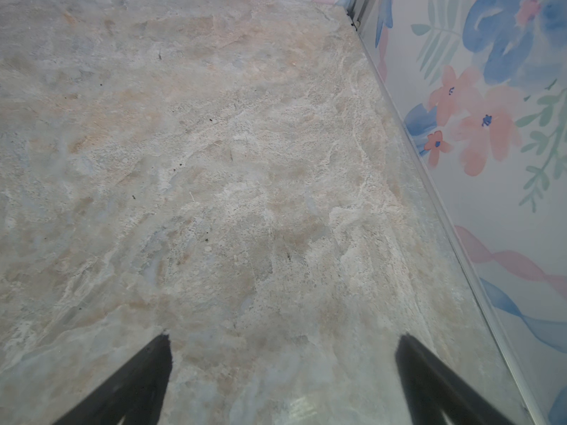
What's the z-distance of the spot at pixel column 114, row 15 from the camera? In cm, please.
31.9 centimetres
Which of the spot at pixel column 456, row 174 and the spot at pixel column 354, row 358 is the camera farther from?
The spot at pixel column 456, row 174
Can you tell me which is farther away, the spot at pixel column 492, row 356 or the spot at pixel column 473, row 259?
The spot at pixel column 473, row 259
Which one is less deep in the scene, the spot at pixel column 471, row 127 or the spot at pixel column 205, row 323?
The spot at pixel column 205, row 323
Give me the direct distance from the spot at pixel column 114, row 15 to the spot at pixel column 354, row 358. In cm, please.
47.8 centimetres
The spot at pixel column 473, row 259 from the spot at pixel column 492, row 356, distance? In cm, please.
12.6 centimetres
